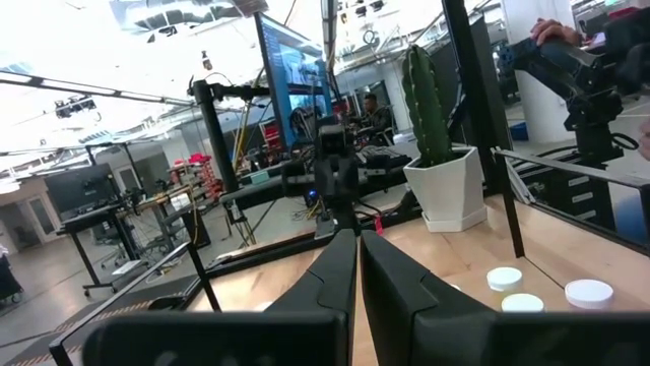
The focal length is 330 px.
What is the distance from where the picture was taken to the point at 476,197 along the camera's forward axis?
0.604 metres

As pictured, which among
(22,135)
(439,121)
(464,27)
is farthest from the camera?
(22,135)

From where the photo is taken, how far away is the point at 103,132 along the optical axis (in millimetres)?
3801

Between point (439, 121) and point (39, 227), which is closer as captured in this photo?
point (439, 121)

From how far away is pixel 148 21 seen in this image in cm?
312.4

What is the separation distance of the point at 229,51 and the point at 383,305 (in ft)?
13.379

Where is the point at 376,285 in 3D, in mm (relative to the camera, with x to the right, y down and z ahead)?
(12, 24, 80)

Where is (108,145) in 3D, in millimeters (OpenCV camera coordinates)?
(-2574, -470, 3817)

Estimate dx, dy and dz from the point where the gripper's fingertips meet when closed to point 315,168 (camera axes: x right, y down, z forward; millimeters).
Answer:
(-30, -48, 425)

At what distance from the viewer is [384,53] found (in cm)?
378.8

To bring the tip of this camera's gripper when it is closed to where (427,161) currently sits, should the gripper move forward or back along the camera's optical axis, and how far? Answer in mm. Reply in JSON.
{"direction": "forward", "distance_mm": 528}

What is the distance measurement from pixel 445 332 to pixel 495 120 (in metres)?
0.776

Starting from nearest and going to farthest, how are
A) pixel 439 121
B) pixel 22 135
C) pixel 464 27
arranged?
pixel 439 121 < pixel 464 27 < pixel 22 135

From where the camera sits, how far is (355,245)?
3.60 inches

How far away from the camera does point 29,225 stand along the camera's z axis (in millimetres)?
3678

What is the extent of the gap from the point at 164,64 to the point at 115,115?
0.855m

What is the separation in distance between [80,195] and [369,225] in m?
3.862

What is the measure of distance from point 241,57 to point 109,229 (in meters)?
2.417

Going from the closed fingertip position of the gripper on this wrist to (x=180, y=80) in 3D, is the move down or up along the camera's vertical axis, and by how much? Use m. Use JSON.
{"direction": "up", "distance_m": 1.217}

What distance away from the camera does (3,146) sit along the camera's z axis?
138.69 inches

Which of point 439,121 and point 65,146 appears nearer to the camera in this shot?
point 439,121

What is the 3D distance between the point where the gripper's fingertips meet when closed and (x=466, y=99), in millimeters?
701

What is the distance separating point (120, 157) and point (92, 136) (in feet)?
1.180

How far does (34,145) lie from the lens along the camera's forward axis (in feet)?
11.859

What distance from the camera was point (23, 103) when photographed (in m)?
3.590

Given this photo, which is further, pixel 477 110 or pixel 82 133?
pixel 82 133

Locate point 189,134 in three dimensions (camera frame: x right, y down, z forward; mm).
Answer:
(-1713, -635, 4055)
